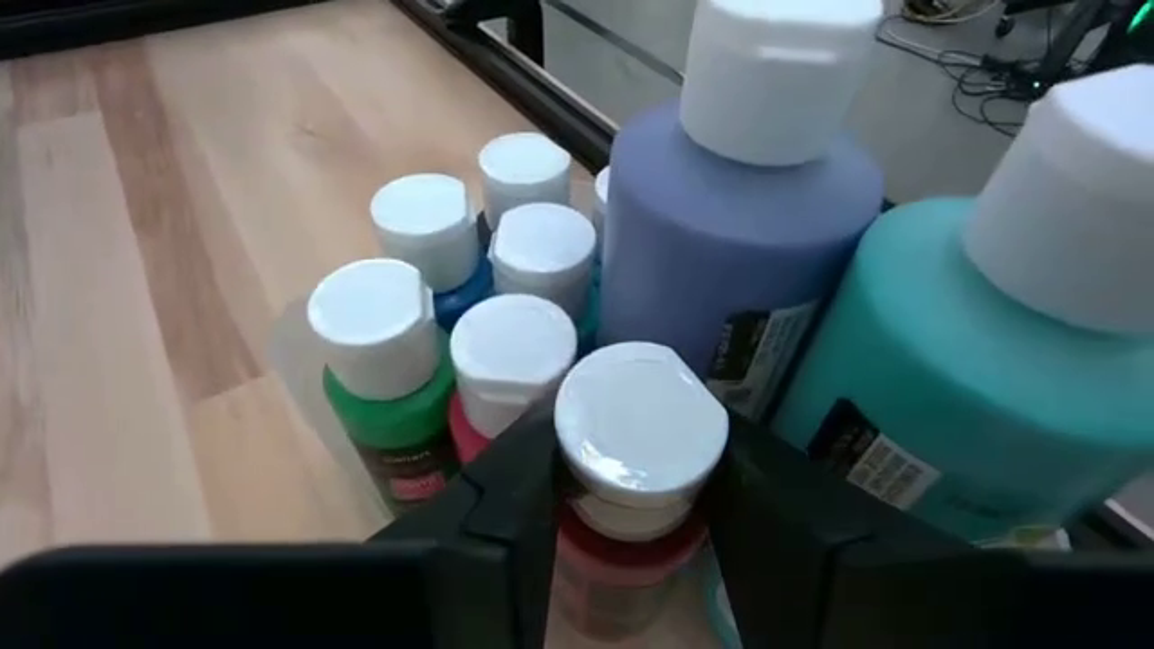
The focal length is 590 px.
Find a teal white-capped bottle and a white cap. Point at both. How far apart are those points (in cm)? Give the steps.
Teal white-capped bottle: pixel (970, 395), depth ≈ 7.3 cm
White cap: pixel (1059, 231), depth ≈ 6.7 cm
Offset across the image ≈ 2.1 cm
Depth offset = 7.3 - 6.7 = 0.6 cm
Distance = sqrt(offset across the image^2 + depth offset^2) = sqrt(2.1^2 + 0.6^2) = 2.2 cm
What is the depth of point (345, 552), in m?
0.036
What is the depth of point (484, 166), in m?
0.160
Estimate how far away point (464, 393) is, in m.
0.121
